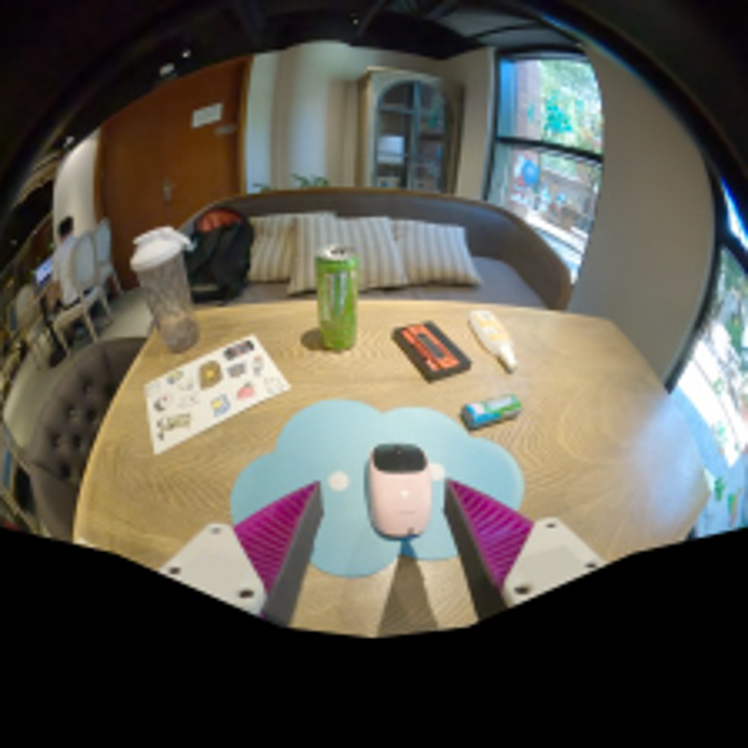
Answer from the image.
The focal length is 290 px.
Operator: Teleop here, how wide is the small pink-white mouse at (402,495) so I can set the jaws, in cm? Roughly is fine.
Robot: 6 centimeters.
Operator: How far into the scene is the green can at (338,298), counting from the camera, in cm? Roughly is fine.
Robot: 39 centimeters.
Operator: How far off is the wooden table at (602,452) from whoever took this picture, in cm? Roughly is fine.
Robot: 32 centimeters.
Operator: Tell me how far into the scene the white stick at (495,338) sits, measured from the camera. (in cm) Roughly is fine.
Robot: 47 centimeters.
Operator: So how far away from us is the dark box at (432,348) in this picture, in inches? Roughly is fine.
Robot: 17 inches.
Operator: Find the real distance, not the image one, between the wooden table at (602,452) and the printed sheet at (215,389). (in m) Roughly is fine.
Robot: 0.57 meters.
